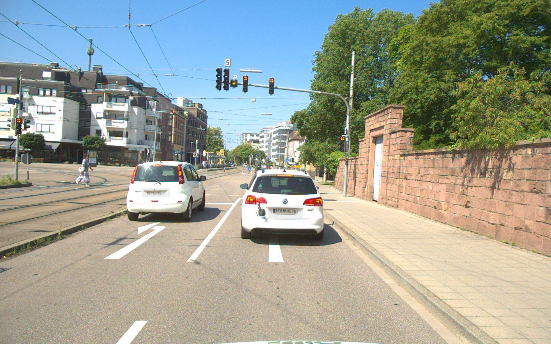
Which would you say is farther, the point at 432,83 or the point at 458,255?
the point at 432,83

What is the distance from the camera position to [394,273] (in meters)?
6.73

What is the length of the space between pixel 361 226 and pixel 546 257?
4.32 meters

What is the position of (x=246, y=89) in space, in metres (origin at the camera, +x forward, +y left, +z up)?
(24.35, 1.76, 3.99)

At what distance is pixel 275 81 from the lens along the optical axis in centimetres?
2494

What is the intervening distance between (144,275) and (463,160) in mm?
8420

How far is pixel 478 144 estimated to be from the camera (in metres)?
10.3

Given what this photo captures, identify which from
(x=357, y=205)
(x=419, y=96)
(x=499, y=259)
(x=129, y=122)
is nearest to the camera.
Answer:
(x=499, y=259)

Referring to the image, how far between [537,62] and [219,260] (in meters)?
21.5

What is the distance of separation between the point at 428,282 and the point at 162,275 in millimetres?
3593

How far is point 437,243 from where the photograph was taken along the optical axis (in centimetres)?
901

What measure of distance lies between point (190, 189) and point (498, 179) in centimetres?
756

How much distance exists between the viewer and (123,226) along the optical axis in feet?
36.8

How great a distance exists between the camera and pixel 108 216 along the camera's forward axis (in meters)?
12.3

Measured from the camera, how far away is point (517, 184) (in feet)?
29.6

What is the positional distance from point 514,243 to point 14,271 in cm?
865

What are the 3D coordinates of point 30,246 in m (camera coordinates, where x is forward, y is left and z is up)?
(8.15, 4.39, -1.29)

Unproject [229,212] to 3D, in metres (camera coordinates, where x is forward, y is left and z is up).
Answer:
(14.59, 1.58, -1.31)

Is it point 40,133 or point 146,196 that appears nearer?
point 146,196

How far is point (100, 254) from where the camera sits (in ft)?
26.0

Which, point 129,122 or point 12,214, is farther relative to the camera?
point 129,122

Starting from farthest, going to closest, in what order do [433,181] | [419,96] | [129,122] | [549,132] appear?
[129,122]
[419,96]
[433,181]
[549,132]

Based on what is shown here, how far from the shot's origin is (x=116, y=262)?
24.0 ft
